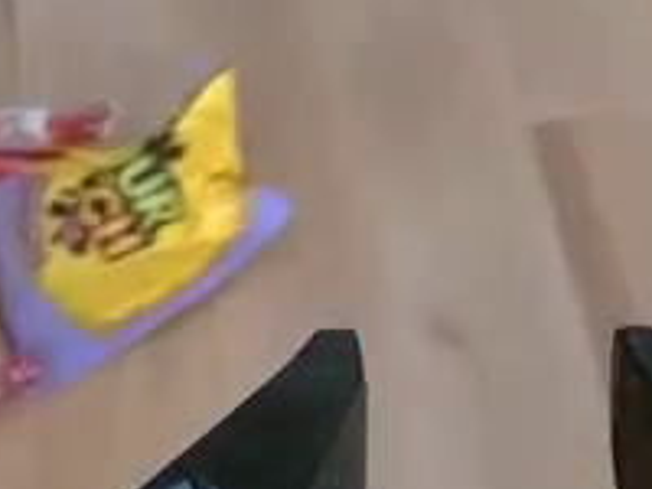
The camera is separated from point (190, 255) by 25.0 cm.
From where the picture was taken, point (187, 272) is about 25.3 cm away.
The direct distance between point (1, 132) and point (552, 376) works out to 15.2 cm.
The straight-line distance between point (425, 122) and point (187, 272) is 7.3 cm.
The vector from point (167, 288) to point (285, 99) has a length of 6.3 cm.
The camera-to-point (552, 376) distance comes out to 24.8 cm.
